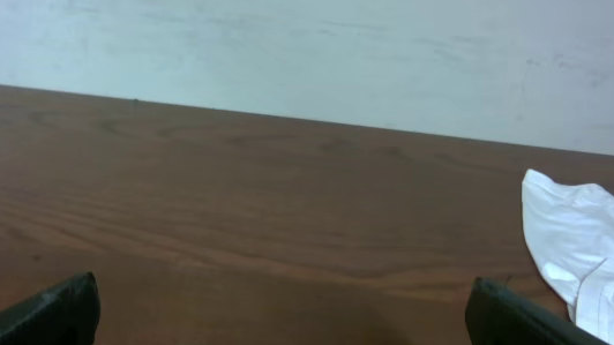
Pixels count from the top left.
Prompt: Find the distance between the surface at (191, 15) and the camera. In centimetres, please. No need to be exact. Digits only.
Response: 54

Prompt: How far off is the surface at (466, 202) from the surface at (38, 150) (centimetres)? No need to be exact. Digits only.
Response: 53

Prompt: For my depth test, please say which of the surface at (264, 249) and the surface at (549, 107) is the farther object.
Response: surface at (549, 107)

Prompt: ok so the surface at (466, 202) and the surface at (15, 210), which one is further away from the camera in this shot
Response: surface at (466, 202)

Prompt: What's the z-distance of the surface at (38, 150) from the camera (centimetres)? No need to be exact. Digits only.
Response: 45

